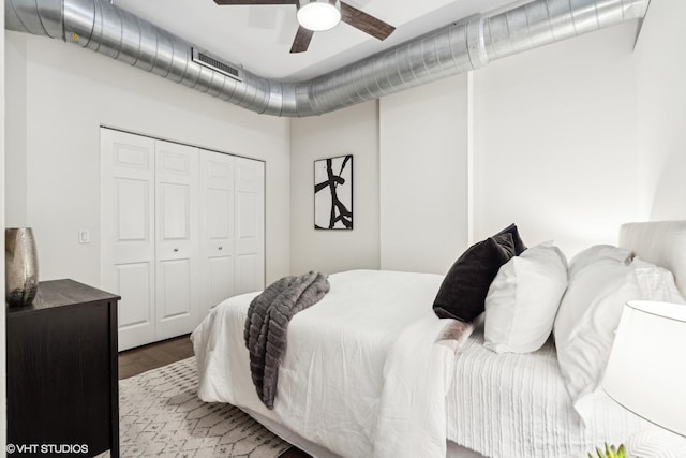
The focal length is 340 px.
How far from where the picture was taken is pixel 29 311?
1.33m

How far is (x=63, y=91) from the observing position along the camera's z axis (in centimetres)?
273

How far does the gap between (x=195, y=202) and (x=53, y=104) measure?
53.8 inches

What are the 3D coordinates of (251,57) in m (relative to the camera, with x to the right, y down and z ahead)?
(-0.91, -1.70, 3.40)

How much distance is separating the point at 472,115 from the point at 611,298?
2.52 meters

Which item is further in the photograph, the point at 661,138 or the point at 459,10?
the point at 459,10

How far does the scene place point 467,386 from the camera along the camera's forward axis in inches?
47.4

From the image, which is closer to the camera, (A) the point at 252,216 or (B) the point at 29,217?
(B) the point at 29,217

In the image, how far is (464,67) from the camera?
2748 millimetres

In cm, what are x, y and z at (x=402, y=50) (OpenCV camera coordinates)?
(51, -152, 294)

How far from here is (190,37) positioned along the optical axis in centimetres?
305

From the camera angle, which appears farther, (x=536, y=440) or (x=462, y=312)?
(x=462, y=312)

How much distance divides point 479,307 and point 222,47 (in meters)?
3.18

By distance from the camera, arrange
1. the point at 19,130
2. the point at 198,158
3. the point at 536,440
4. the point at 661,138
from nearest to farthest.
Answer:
the point at 536,440 → the point at 661,138 → the point at 19,130 → the point at 198,158

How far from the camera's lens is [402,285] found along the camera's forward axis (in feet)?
7.89

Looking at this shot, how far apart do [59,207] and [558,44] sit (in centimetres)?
422

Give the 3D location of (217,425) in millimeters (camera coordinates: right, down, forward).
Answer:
(-708, 1103, 1932)

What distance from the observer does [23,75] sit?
253 cm

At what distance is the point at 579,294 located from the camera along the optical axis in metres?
1.19

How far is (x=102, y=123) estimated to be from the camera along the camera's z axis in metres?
2.94

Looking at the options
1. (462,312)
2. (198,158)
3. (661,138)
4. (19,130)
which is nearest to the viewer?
(462,312)

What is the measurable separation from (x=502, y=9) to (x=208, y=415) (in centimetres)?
365

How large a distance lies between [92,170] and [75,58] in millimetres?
894
